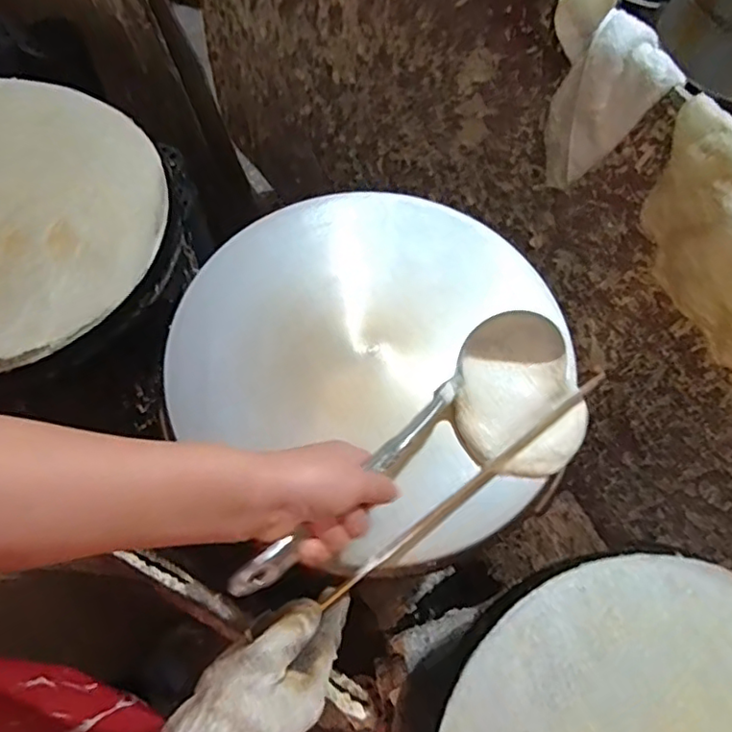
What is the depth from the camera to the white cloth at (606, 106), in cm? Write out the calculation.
Opposite edges: (564, 0), (564, 189)
Real size across the line of sight ~ 20.2 cm
Size in pixels = 189 - 0 = 189 px
Focal length ~ 600 px
Distance from the camera = focal length * real size / size in pixels = 600 * 20.2 / 189 = 64.1 cm
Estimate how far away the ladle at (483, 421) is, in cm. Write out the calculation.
Opposite edges: (524, 310), (243, 596)
Real size across the line of sight ~ 30.9 cm
Size in pixels = sqrt((524 - 243)**2 + (596 - 310)**2) = 401 px
Distance from the camera = focal length * real size / size in pixels = 600 * 30.9 / 401 = 46.2 cm
